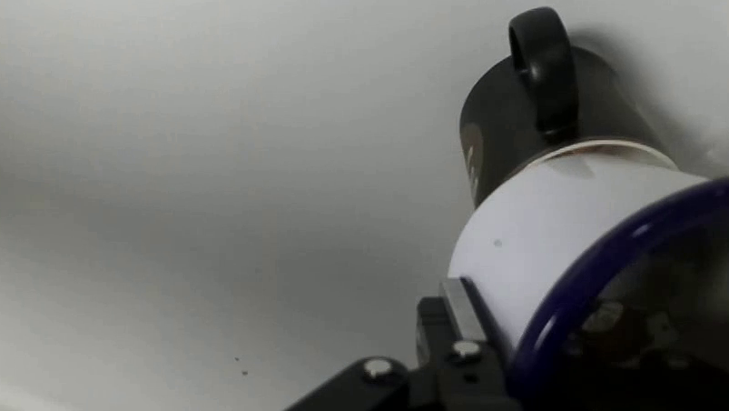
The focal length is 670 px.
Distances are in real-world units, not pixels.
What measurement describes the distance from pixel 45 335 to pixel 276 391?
16.8 centimetres

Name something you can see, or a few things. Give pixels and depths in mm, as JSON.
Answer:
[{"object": "dark mug", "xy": [509, 127], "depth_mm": 290}]

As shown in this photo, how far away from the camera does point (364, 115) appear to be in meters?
0.352

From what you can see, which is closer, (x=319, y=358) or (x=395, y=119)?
(x=395, y=119)

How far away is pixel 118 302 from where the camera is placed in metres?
0.437

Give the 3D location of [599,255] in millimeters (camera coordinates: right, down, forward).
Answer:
(44, 9, 123)

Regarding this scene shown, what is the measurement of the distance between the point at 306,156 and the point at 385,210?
0.058 meters

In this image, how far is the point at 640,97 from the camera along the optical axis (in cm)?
34.7

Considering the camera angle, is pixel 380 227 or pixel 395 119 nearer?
pixel 395 119

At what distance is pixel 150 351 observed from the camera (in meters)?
0.465

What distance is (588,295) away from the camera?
123 millimetres

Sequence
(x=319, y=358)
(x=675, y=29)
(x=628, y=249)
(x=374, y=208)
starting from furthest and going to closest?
(x=319, y=358) > (x=374, y=208) > (x=675, y=29) > (x=628, y=249)

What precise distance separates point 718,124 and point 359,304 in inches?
9.32

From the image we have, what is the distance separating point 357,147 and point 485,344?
0.244 meters

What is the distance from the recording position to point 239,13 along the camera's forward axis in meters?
0.318

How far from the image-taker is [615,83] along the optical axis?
12.02 inches

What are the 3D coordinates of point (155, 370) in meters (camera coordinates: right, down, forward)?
(-0.153, 0.121, 0.476)

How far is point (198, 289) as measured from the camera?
430 mm
